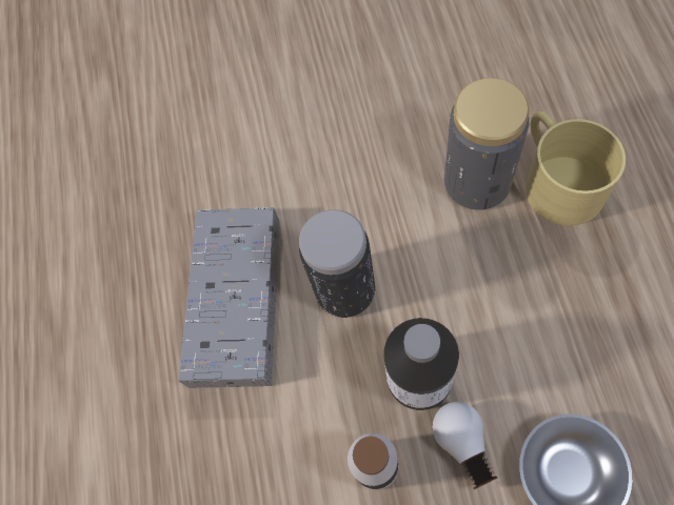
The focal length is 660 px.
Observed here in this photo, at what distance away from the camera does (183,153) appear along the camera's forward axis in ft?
2.633

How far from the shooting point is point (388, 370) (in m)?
0.576

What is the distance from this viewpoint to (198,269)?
27.53 inches

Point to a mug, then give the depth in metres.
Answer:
(574, 167), 0.737 metres

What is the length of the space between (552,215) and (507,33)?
270mm

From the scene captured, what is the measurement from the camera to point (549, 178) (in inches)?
25.83

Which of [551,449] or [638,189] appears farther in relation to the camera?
[638,189]

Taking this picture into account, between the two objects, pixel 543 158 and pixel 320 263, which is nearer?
pixel 320 263

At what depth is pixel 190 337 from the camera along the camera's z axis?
0.670 meters

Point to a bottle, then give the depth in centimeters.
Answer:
[373,461], 54.2 centimeters

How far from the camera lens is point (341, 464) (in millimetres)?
640

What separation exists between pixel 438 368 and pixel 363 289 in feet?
0.402

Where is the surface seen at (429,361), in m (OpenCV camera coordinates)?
(0.078, 0.092, 0.551)

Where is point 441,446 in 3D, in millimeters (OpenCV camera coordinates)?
(98, 182, 611)

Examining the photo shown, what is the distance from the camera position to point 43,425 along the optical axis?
68.7 cm

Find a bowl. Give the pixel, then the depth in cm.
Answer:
[574, 463], 61.3 cm

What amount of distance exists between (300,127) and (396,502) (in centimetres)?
44.0

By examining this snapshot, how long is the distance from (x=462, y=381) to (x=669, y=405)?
0.203m

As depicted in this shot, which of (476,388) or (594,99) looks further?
(594,99)

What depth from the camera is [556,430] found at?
24.33 inches
